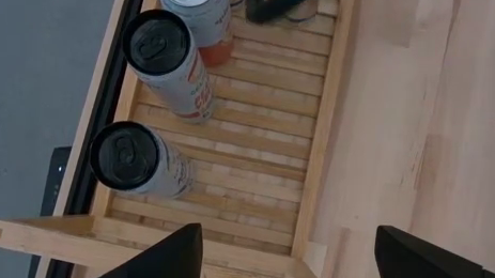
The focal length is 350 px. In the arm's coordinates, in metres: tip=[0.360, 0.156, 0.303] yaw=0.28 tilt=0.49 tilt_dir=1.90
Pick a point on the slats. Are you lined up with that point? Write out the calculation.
Slats: at (243, 170)
Where the gripper would land: (282, 237)
Error right in the image ≈ -0.048 m
Error up in the image ≈ 0.082 m
Image right, in the arm's axes = (cos(yaw), sin(yaw)) = (cos(0.28), sin(0.28)) = (0.961, 0.276)
Image up, in the arm's axes = (-sin(yaw), cos(yaw)) = (-0.276, 0.961)
Move = error right × image right + error up × image up = -0.048 × (0.961, 0.276) + 0.082 × (-0.276, 0.961) = (-0.069, 0.066) m
New position = tip + move = (0.360, 0.156) + (-0.069, 0.066) = (0.291, 0.222) m
Distance to move = √((-0.069)² + 0.066²) = 0.095 m
Lined up (within 0.02 m)? 0.095 ≥ 0.02, so no
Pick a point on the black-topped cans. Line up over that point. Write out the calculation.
Black-topped cans: at (124, 159)
Where the gripper would land: (282, 237)
Error right in the image ≈ -0.125 m
Error up in the image ≈ 0.061 m
Image right, in the arm's axes = (cos(yaw), sin(yaw)) = (cos(0.28), sin(0.28)) = (0.961, 0.276)
Image up, in the arm's axes = (-sin(yaw), cos(yaw)) = (-0.276, 0.961)
Move = error right × image right + error up × image up = -0.125 × (0.961, 0.276) + 0.061 × (-0.276, 0.961) = (-0.137, 0.024) m
New position = tip + move = (0.360, 0.156) + (-0.137, 0.024) = (0.223, 0.180) m
Distance to move = √((-0.137)² + 0.024²) = 0.139 m
Lined up already (within 0.02 m)? 0.139 ≥ 0.02, so no
